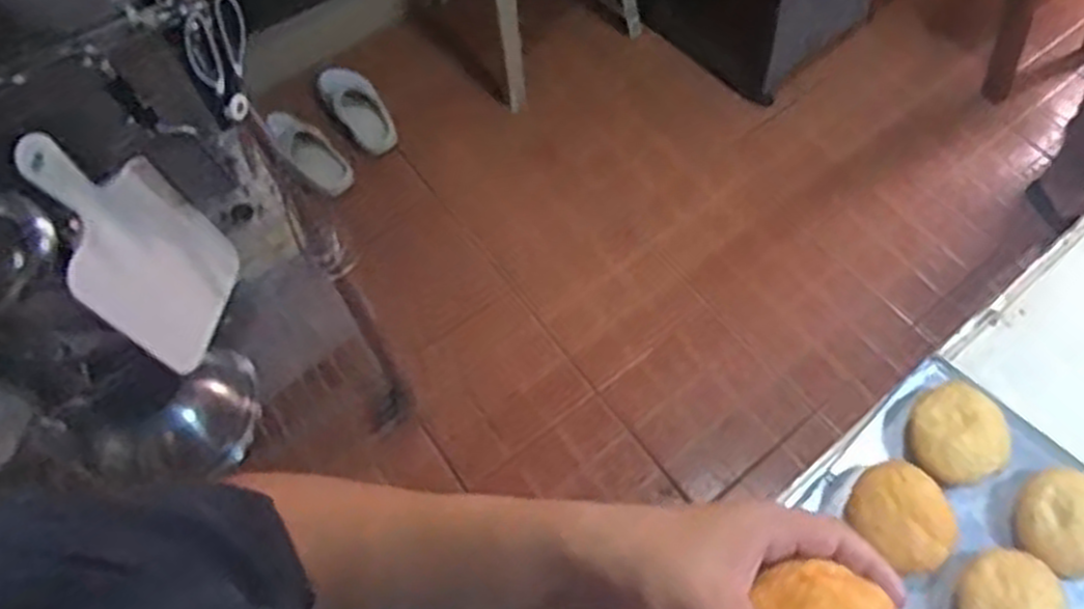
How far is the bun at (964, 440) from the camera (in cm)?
74.5
